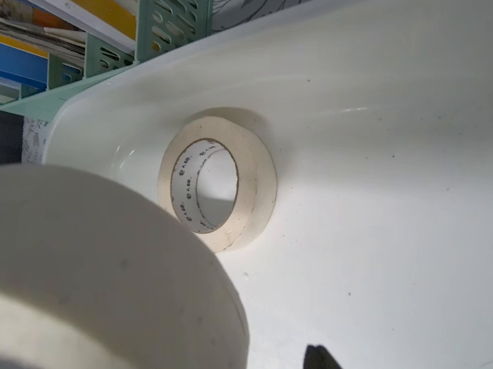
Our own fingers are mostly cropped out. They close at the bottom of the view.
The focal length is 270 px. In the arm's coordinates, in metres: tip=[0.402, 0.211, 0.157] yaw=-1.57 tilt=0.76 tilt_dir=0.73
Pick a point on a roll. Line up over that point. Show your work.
Roll: pixel (210, 134)
Where the gripper would land: (341, 287)
Offset right in the image ≈ -0.107 m
Offset up in the image ≈ 0.124 m
Image right, in the arm's axes = (cos(yaw), sin(yaw)) = (cos(-1.57), sin(-1.57)) = (0.001, -1.000)
Image up, in the arm's axes = (-sin(yaw), cos(yaw)) = (1.000, 0.001)
Move = offset right × image right + offset up × image up = -0.107 × (0.001, -1.000) + 0.124 × (1.000, 0.001) = (0.124, 0.107) m
Target = tip + move = (0.402, 0.211) + (0.124, 0.107) = (0.526, 0.318) m
Length of the move = √(0.124² + 0.107²) = 0.164 m
Lined up already (within 0.02 m)? 0.164 ≥ 0.02, so no
